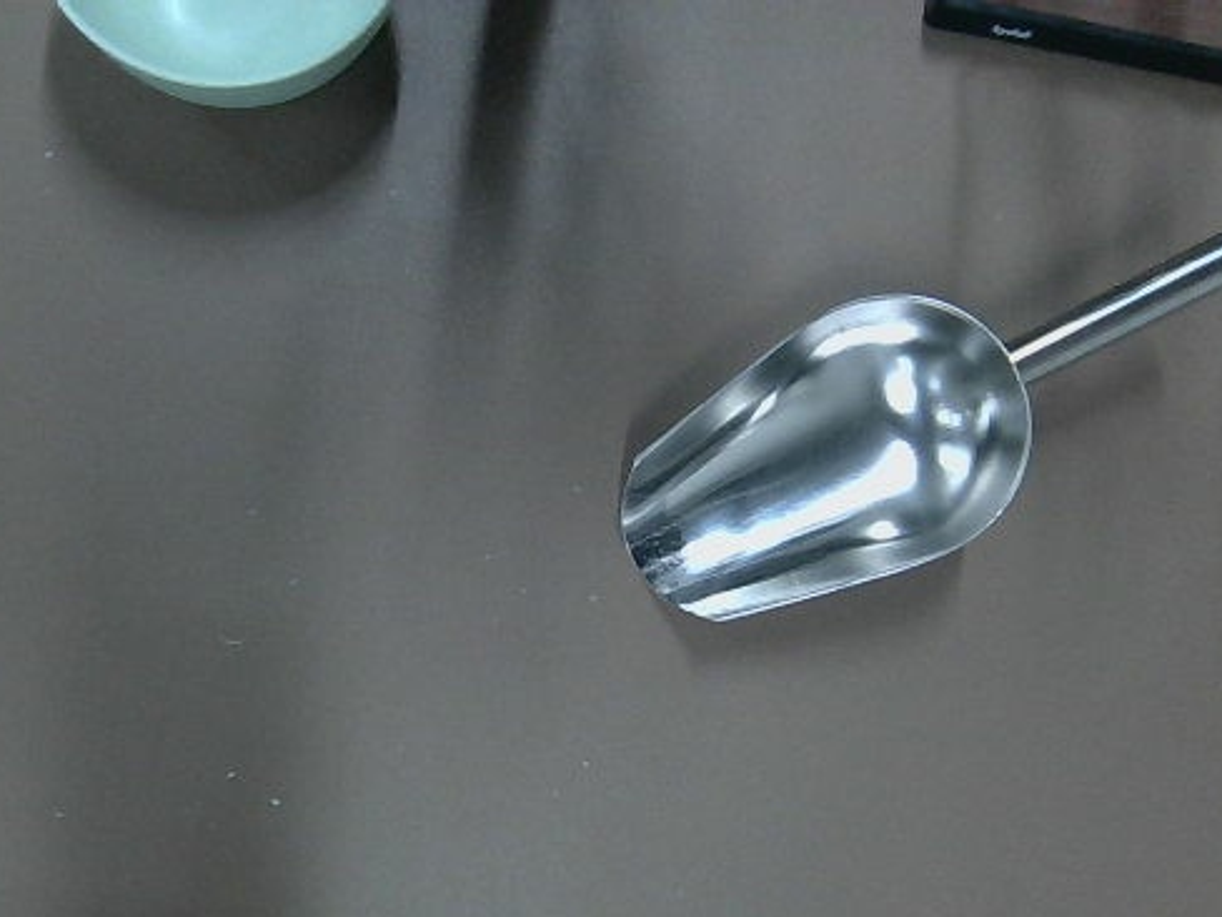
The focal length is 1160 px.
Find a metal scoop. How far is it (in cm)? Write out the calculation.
Pixel: (867, 449)
Endpoints: (898, 297), (988, 523)
Span in pixels = √((988 − 898)² + (523 − 297)²) = 243 px
Actual span ≈ 8.7 cm
Distance = focal length × actual span / span in pixels = 1160 × 8.7 / 243 = 41.5 cm
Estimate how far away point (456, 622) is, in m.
0.44
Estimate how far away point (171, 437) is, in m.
0.44
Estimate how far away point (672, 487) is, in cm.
43.6
